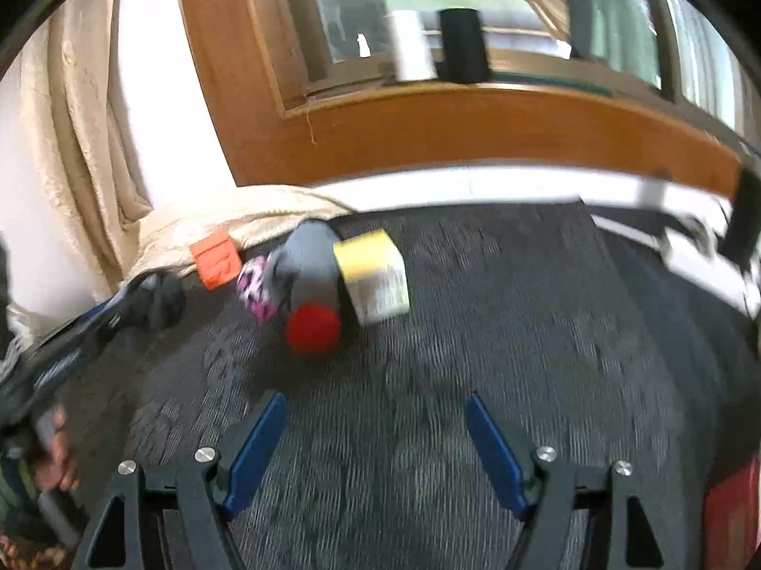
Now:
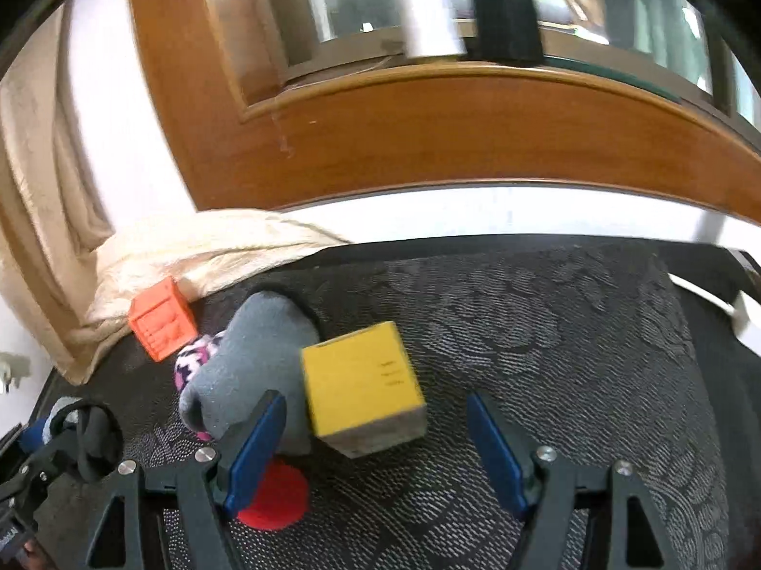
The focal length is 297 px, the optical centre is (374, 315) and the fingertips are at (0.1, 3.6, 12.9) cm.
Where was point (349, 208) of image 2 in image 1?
[357, 185]
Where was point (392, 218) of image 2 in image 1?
[388, 192]
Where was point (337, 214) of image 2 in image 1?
[348, 190]
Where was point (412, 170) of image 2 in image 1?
[401, 157]
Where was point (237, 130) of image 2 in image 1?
[276, 128]
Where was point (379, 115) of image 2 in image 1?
[379, 119]
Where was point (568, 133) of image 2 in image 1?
[520, 127]
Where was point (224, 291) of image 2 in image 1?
[262, 244]
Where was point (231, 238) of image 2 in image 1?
[268, 205]
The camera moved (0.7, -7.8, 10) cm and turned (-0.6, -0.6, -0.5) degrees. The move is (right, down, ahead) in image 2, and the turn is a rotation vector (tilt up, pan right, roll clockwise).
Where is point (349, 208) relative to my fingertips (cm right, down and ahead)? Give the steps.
In image 1: (357, 185)
Lens distortion: too large to triangulate
Depth ≈ 27.9 cm
Right of the camera ≈ -2.4 cm
Down from the camera ≈ -10.6 cm
Offset = (right, down, depth) - fingertips = (-2.4, -10.6, 27.9) - (0.1, 3.6, 12.9) = (-2.5, -14.2, 15.0) cm
If I closed now, would that point be between the fingertips? no
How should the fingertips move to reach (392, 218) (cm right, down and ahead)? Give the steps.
In image 1: (388, 192)
Lens distortion: too large to triangulate
Depth ≈ 28.0 cm
Right of the camera ≈ 1.8 cm
Down from the camera ≈ -9.6 cm
Offset = (right, down, depth) - fingertips = (1.8, -9.6, 28.0) - (0.1, 3.6, 12.9) = (1.7, -13.2, 15.1) cm
If I closed now, would that point be between the fingertips? no
